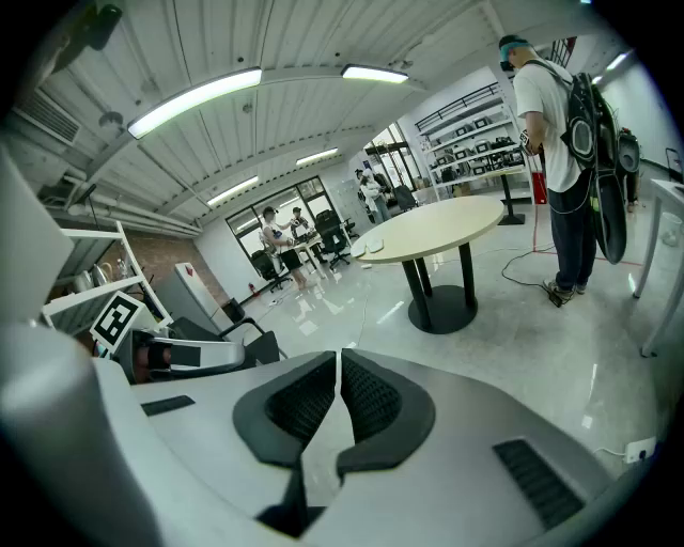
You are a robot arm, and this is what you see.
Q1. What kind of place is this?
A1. It is an indoor workshop or lab with a shiny pale floor, tables, shelves and several people.

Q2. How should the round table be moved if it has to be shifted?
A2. Clear anything off its top first, then move it slowly while keeping it upright and clear of the cable on the floor.

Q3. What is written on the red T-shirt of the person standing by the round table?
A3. The T-shirt is white, not red.

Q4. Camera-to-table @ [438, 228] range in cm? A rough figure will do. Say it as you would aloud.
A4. seventy-two centimetres

